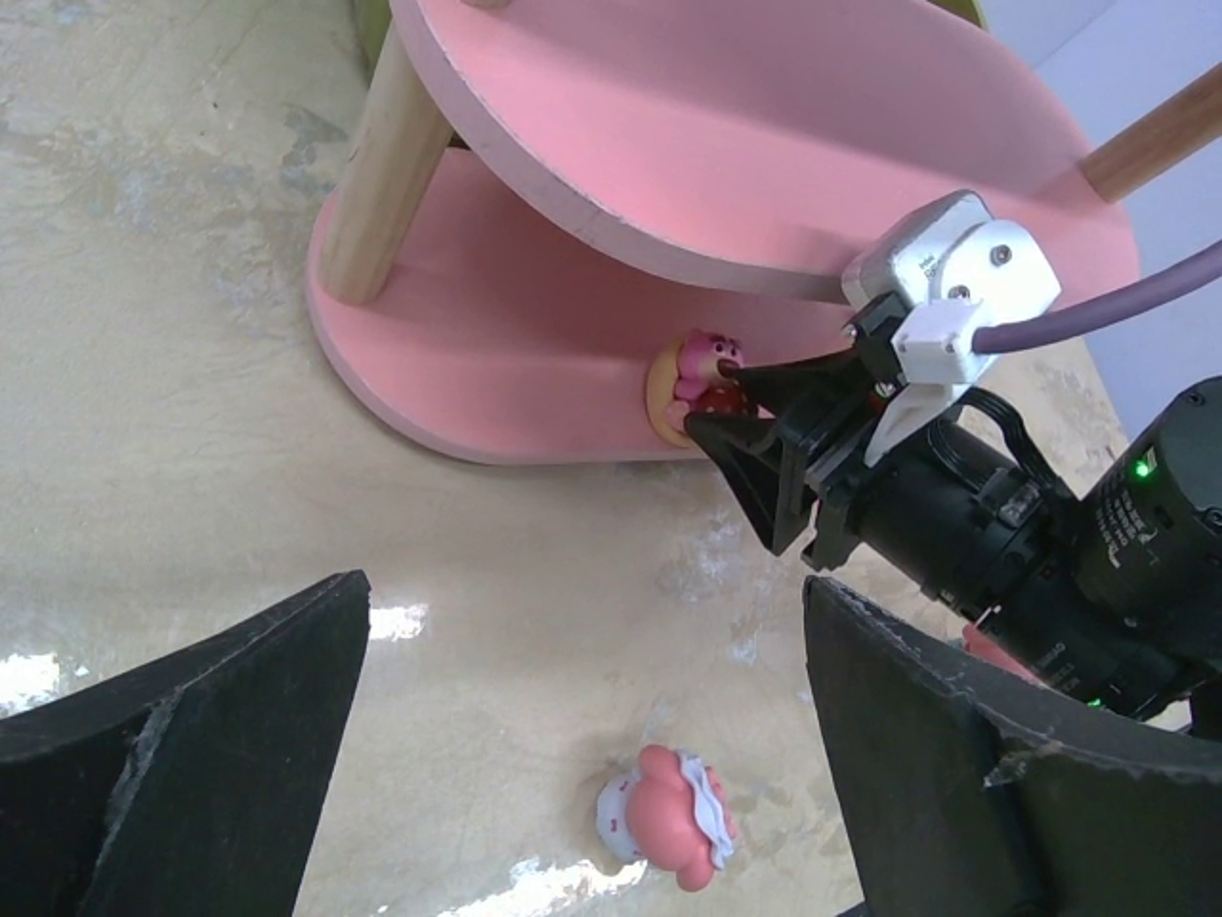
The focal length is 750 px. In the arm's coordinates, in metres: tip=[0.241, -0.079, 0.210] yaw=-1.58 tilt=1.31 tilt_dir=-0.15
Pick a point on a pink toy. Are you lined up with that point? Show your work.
Pink toy: at (663, 812)
Where the gripper would land if it went straight down: (368, 702)
Gap right in the picture ≈ 0.114 m
Gap up in the picture ≈ -0.042 m
Picture right, in the arm's axes = (cos(yaw), sin(yaw)) = (cos(-1.58), sin(-1.58)) = (-0.009, -1.000)
Picture up, in the arm's axes = (-sin(yaw), cos(yaw)) = (1.000, -0.009)
Move = gap right · picture right + gap up · picture up = 0.114 · (-0.009, -1.000) + (-0.042) · (1.000, -0.009) = (-0.043, -0.114) m
Goal = tip + move = (0.241, -0.079) + (-0.043, -0.114) = (0.198, -0.193) m
Distance to move = √((-0.043)² + (-0.114)²) = 0.122 m
Lined up (within 0.02 m)? 0.122 ≥ 0.02, so no
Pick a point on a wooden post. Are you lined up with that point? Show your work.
Wooden post: at (1186, 123)
Where the gripper would land if it went straight down: (368, 702)
Gap right in the picture ≈ 0.302 m
Gap up in the picture ≈ 0.261 m
Picture right, in the arm's axes = (cos(yaw), sin(yaw)) = (cos(-1.58), sin(-1.58)) = (-0.009, -1.000)
Picture up, in the arm's axes = (-sin(yaw), cos(yaw)) = (1.000, -0.009)
Move = gap right · picture right + gap up · picture up = 0.302 · (-0.009, -1.000) + 0.261 · (1.000, -0.009) = (0.258, -0.304) m
Goal = tip + move = (0.241, -0.079) + (0.258, -0.304) = (0.499, -0.383) m
Distance to move = √(0.258² + (-0.304)²) = 0.399 m
Lined up (within 0.02 m)? 0.399 ≥ 0.02, so no
